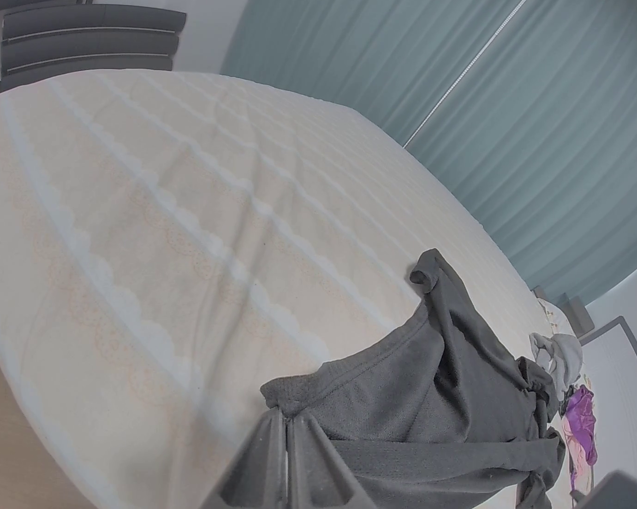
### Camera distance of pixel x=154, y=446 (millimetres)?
72 mm

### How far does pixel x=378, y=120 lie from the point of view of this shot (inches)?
57.0 in

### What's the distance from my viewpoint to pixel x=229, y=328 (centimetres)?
13.3 cm

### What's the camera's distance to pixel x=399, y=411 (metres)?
0.139 m

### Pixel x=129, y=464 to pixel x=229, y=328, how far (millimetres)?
93 mm

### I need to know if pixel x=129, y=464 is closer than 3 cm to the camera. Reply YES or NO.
NO

